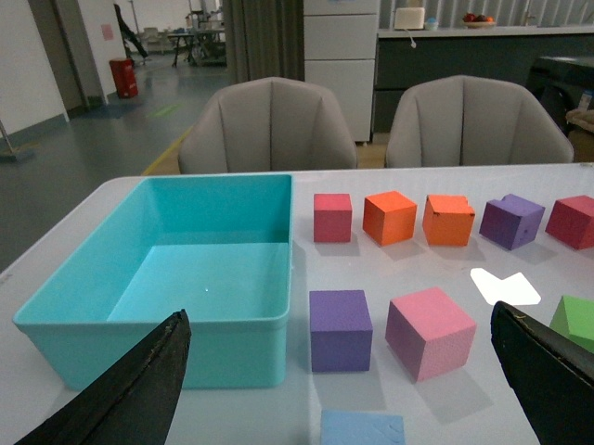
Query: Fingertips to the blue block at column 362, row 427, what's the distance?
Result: 21.0 cm
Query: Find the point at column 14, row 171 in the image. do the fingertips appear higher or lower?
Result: lower
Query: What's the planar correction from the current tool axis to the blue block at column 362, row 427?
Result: right 3.9 cm / down 19.0 cm
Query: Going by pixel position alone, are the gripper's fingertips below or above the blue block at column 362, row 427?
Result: above
